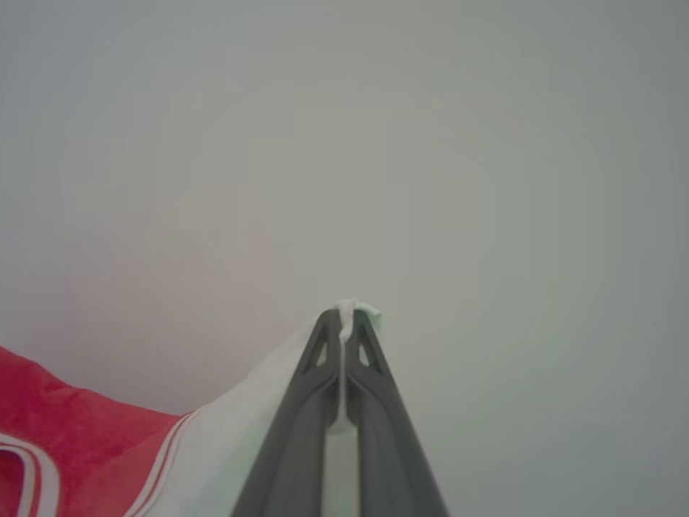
Check whether the distance from the camera to the spot at (x=214, y=232) is below 42 centimeters.
[A] Yes [B] No
Answer: [A] Yes
Checking: how far is the spot at (x=188, y=242) from my camera right now?
[A] 18.6 centimeters [B] 26.3 centimeters [C] 13.2 centimeters [D] 37.1 centimeters
Answer: [B] 26.3 centimeters
I'm checking: the spot at (x=539, y=243) further than 9 centimeters from the camera?
[A] No [B] Yes
Answer: [B] Yes
the camera and the spot at (x=516, y=84) more than 40 centimeters apart?
[A] Yes [B] No
Answer: [B] No
What's the depth of the spot at (x=550, y=93) in this frame?
[A] 29.6 centimeters [B] 19.7 centimeters [C] 13.1 centimeters [D] 44.6 centimeters
Answer: [B] 19.7 centimeters
